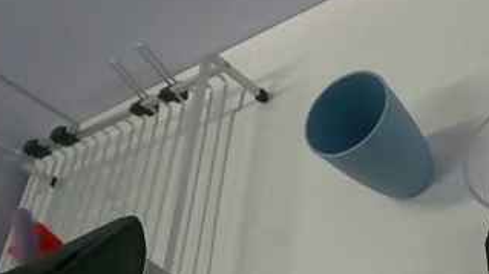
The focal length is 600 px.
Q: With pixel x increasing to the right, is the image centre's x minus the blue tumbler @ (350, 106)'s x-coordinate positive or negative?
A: negative
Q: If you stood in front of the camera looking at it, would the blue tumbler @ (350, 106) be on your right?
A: no
